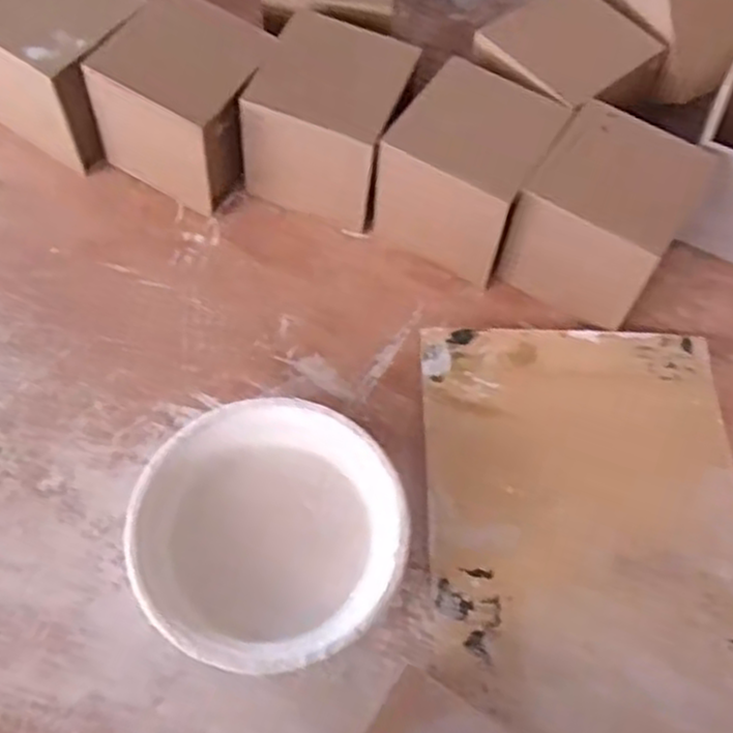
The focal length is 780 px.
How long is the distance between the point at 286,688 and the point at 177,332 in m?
0.279

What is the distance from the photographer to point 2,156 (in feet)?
2.246

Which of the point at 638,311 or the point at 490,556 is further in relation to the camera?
the point at 638,311

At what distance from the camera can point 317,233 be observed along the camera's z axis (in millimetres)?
673

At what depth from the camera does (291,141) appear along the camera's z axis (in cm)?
61.8

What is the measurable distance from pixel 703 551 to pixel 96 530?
0.424 meters

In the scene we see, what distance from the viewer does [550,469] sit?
57.1cm

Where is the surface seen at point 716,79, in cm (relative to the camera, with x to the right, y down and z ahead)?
(29.5, -24.2, 66.0)

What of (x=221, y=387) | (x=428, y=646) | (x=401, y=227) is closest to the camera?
(x=428, y=646)

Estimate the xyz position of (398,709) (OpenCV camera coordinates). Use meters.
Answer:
(0.016, 0.171, 0.391)

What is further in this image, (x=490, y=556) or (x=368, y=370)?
(x=368, y=370)

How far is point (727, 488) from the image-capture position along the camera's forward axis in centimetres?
57.0

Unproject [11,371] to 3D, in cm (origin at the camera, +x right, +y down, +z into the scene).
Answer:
(-26.8, 0.4, 59.2)

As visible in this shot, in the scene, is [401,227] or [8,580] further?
[401,227]

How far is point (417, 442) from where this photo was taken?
22.80 inches

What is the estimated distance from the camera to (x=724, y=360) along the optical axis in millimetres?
630

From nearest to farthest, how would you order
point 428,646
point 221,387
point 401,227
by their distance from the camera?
point 428,646 → point 221,387 → point 401,227

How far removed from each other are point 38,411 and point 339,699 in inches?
11.74

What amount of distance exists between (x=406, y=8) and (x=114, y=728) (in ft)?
2.324

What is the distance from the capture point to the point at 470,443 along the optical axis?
57.8 cm

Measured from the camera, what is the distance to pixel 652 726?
19.44 inches

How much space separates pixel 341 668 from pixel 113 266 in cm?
36.2

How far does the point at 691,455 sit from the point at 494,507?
15.5 cm
